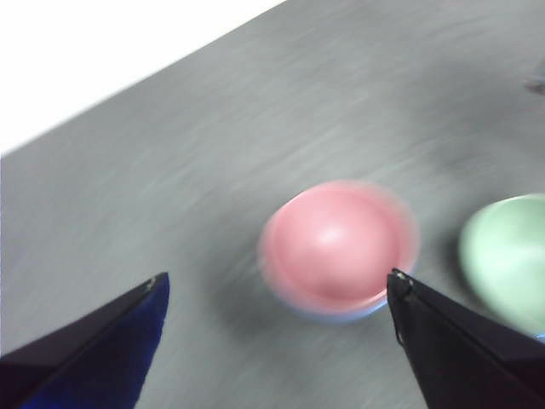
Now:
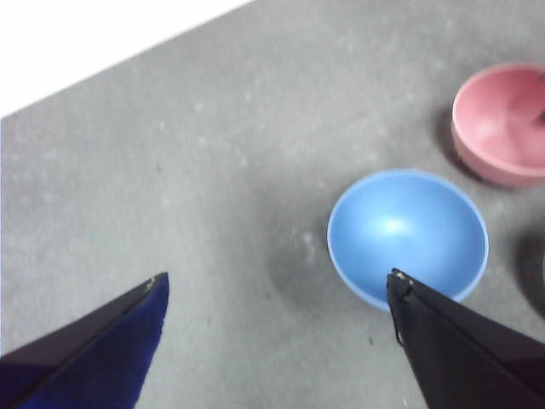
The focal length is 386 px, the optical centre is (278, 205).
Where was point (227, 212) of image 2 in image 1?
[178, 250]
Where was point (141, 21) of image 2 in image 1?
[84, 81]
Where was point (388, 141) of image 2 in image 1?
[322, 169]
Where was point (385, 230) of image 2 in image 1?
[324, 249]
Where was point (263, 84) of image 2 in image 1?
[205, 129]
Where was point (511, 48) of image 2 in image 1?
[420, 78]
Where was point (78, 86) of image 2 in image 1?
[26, 146]
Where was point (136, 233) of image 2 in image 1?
[90, 282]
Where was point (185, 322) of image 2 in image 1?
hidden
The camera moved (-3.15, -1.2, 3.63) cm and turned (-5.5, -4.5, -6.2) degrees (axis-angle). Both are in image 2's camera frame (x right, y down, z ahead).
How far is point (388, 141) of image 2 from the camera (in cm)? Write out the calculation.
Same point in image 1: (322, 169)
Lens distortion: small
With the camera's turn undone = (322, 169) rotated by (5.5, 4.5, 6.2) degrees = (360, 137)
Disparity in x = 360 − 388 = -28 px
Pixels from centre = 360 − 278 = 82 px
Depth = (focal length × move right − pixels from centre × move ahead) ÷ disparity = (386 × (-3.15) − 82 × 3.63) ÷ (-28) = (-1215.9 − 297.66) ÷ (-28) = -1513.56 ÷ (-28) = 54.1 cm
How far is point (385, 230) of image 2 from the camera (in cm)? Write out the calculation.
Same point in image 1: (324, 249)
Lens distortion: small
With the camera's turn undone = (324, 249) rotated by (5.5, 4.5, 6.2) degrees = (352, 218)
Disparity in x = 352 − 385 = -33 px
Pixels from centre = 352 − 278 = 74 px
Depth = (focal length × move right − pixels from centre × move ahead) ÷ disparity = (386 × (-3.15) − 74 × 3.63) ÷ (-33) = (-1215.9 − 268.62) ÷ (-33) = -1484.52 ÷ (-33) = 45.0 cm
